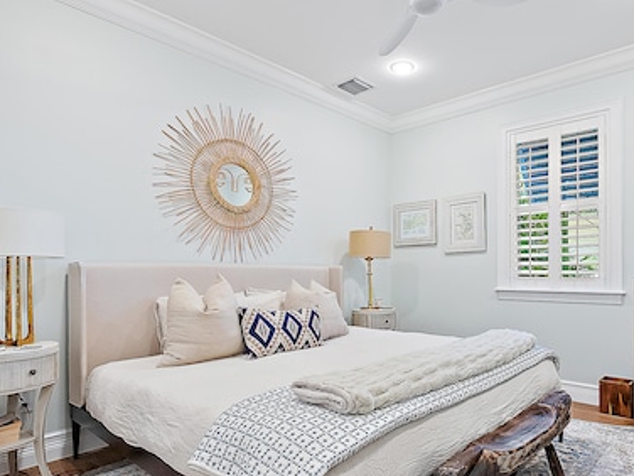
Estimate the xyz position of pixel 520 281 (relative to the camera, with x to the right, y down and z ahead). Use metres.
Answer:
(1.82, 0.38, 3.79)

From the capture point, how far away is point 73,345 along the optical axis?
9.12 feet

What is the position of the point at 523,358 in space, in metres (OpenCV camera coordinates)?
(1.13, 0.66, 2.28)

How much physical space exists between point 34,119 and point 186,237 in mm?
1056

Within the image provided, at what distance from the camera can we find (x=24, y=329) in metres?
2.73

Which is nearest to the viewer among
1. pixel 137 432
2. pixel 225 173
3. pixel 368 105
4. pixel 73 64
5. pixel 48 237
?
pixel 137 432

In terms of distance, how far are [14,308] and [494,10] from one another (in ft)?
10.9

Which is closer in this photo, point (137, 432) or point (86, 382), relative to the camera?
point (137, 432)

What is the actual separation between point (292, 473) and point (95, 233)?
2.28 metres

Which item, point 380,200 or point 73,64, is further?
point 380,200

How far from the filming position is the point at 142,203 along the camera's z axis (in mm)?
3207

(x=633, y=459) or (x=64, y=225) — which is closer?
(x=633, y=459)

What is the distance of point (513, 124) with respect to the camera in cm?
393

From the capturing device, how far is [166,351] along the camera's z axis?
8.39 feet

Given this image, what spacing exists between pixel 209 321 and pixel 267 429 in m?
1.25

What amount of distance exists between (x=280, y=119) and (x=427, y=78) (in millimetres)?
1303

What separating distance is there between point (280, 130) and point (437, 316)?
229 cm

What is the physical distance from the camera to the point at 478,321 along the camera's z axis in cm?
406

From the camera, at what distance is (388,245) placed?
427cm

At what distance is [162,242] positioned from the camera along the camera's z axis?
327cm

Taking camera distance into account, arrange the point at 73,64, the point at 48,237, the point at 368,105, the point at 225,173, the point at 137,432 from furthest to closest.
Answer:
the point at 368,105 → the point at 225,173 → the point at 73,64 → the point at 48,237 → the point at 137,432

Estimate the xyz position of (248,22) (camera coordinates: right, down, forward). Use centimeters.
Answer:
(-43, -143, 331)

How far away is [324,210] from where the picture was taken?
4306 millimetres
